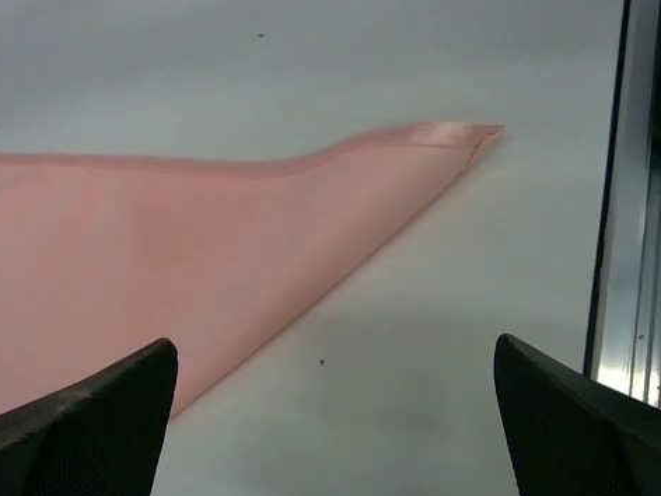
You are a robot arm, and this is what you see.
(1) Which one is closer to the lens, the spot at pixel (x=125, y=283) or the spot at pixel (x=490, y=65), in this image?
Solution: the spot at pixel (x=490, y=65)
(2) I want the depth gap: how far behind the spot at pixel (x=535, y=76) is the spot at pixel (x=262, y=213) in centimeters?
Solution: about 4.1 centimetres
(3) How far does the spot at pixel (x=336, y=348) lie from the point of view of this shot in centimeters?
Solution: about 21.5 centimetres
